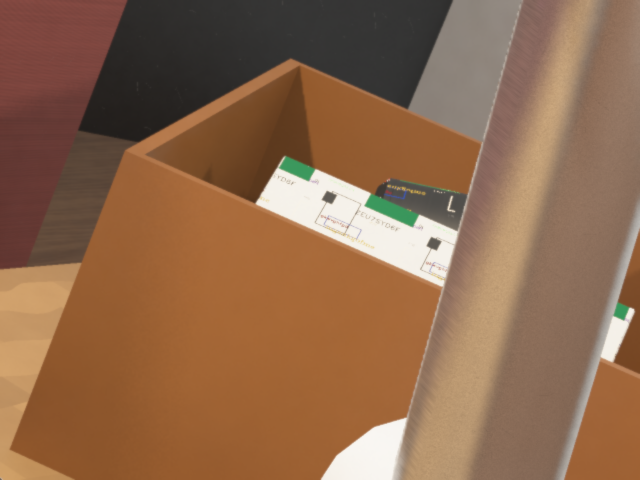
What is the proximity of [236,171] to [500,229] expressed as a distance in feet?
2.007

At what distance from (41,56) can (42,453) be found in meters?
0.581

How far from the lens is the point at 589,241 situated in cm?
97.0

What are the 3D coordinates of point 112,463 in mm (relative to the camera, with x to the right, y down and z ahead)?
(-106, 114, 1293)

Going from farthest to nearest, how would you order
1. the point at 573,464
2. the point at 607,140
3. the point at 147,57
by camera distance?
the point at 147,57
the point at 573,464
the point at 607,140

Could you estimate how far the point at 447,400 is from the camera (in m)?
1.002

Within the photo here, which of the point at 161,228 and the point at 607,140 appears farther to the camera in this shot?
the point at 161,228

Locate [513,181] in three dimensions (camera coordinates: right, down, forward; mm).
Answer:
(74, -22, 969)

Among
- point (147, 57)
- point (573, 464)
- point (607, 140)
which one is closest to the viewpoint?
point (607, 140)

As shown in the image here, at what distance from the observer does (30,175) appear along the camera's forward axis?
188.5 cm

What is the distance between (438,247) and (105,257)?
205 mm

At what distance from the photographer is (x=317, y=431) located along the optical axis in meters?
1.269

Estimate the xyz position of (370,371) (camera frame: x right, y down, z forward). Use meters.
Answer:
(0.025, 0.065, 1.258)

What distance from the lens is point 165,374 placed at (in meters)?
1.279

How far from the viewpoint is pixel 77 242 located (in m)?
4.340

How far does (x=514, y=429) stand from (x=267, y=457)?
0.301 meters

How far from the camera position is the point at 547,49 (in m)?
0.952

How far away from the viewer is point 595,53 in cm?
94.4

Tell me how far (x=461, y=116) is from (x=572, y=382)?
441.8cm

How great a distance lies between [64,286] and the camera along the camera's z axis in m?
1.590

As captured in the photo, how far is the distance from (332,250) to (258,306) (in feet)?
0.157

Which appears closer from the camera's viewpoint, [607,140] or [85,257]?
[607,140]

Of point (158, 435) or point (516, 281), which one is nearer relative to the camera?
point (516, 281)
